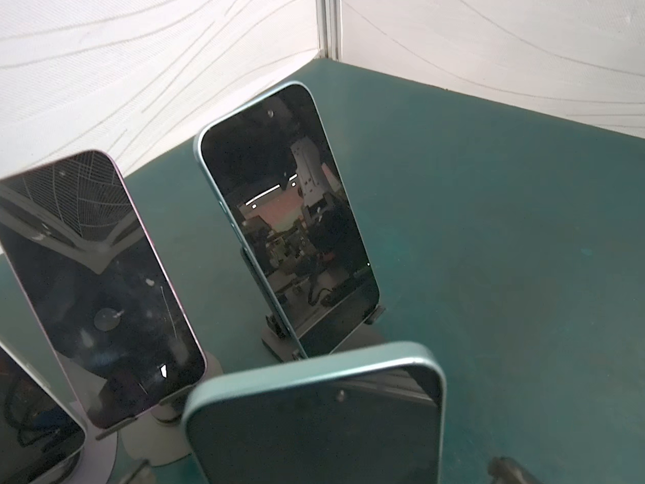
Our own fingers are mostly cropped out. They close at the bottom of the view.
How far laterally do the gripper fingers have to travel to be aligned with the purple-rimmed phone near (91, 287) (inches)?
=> Roughly 5.1 in left for the purple-rimmed phone near (91, 287).
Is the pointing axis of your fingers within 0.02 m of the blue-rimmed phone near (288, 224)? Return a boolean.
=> false
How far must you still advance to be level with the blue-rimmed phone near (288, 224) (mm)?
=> 123 mm or so.
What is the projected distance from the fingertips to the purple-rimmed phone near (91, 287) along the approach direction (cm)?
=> 11.6 cm ahead.
